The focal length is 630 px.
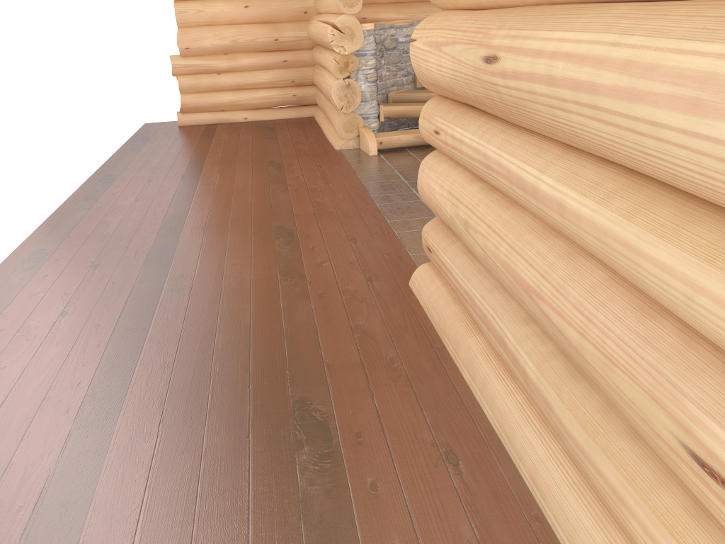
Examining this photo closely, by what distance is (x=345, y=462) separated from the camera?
2483 mm

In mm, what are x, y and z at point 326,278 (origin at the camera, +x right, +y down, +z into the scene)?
(-241, 41, 4231)

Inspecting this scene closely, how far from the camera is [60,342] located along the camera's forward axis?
356cm

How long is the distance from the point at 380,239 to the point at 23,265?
2.72m

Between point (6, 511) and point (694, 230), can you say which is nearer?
point (694, 230)

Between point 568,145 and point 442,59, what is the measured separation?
3.50ft

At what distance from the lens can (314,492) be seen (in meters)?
2.34

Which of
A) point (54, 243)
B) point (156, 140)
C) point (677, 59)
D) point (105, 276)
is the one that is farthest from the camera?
point (156, 140)

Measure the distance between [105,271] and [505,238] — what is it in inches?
126

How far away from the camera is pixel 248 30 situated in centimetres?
1026

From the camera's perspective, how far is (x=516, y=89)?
217 cm

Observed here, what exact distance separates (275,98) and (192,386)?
8469 millimetres

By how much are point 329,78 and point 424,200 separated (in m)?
5.30

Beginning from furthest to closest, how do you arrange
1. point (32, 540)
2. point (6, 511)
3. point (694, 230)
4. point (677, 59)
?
point (6, 511) → point (32, 540) → point (694, 230) → point (677, 59)

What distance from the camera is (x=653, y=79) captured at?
1416mm

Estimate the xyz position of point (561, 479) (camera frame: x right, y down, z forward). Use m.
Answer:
(0.69, 0.72, 2.16)

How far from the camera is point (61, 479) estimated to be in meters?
2.48

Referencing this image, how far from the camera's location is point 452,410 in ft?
9.09

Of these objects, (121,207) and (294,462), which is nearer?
(294,462)

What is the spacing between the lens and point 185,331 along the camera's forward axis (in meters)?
3.60

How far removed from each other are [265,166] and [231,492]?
18.2 ft

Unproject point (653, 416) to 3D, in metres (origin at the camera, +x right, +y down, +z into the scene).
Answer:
(0.71, 0.35, 1.54)
